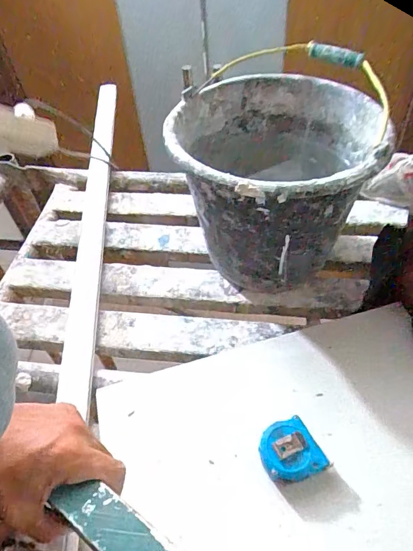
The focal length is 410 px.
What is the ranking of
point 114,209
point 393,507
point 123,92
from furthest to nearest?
point 123,92 > point 114,209 > point 393,507

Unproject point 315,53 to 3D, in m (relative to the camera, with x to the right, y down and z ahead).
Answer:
(0.146, -0.296, 0.549)

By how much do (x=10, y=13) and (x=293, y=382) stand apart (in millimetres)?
768

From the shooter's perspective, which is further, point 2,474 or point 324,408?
point 324,408

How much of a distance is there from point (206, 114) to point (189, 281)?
0.820 feet

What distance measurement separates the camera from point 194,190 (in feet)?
1.732

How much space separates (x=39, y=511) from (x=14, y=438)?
0.195ft

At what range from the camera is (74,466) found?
0.320 metres

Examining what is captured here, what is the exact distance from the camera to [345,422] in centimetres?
47.1

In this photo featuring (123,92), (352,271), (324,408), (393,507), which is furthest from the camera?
(123,92)

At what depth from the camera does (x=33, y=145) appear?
70.6 cm

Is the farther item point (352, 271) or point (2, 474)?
point (352, 271)

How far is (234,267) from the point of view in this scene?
23.65 inches

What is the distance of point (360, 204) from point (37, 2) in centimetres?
63.0

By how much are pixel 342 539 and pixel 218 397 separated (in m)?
0.188

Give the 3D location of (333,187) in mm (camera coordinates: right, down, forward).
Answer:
(133, -92, 430)

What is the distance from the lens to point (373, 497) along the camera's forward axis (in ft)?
1.389

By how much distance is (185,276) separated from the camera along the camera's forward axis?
66.2cm

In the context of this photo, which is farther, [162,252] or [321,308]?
[162,252]

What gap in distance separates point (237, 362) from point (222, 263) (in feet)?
0.517

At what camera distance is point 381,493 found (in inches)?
16.73

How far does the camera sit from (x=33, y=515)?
1.040 ft

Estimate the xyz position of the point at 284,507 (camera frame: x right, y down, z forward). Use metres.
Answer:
(0.080, 0.238, 0.423)
